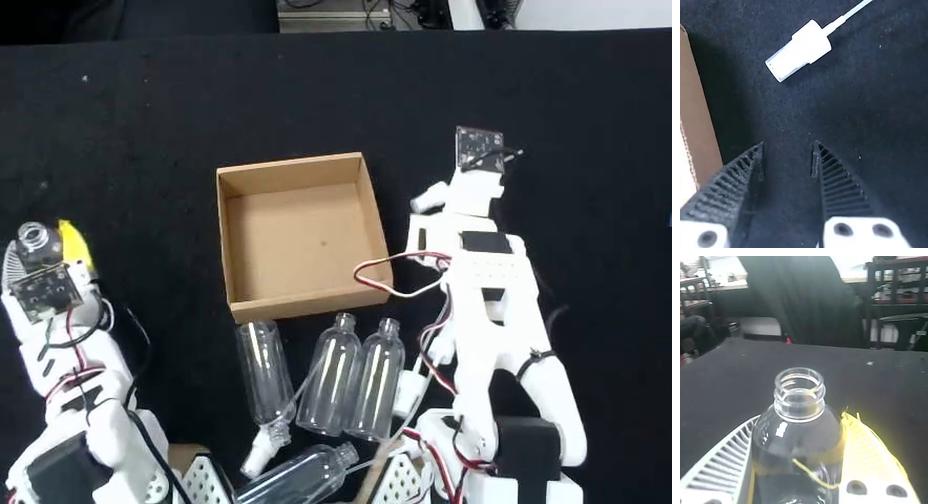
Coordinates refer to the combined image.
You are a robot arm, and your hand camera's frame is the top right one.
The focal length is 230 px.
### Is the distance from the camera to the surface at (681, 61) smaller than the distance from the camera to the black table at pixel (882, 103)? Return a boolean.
true

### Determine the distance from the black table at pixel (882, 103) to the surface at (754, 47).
about 10.4 centimetres

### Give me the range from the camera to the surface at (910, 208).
about 17.1 centimetres

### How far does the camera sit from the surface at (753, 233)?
about 17.1 centimetres

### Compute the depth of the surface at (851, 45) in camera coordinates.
about 17.5 centimetres

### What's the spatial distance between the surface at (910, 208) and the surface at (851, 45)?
about 12.3 centimetres

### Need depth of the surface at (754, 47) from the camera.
about 17.5 centimetres

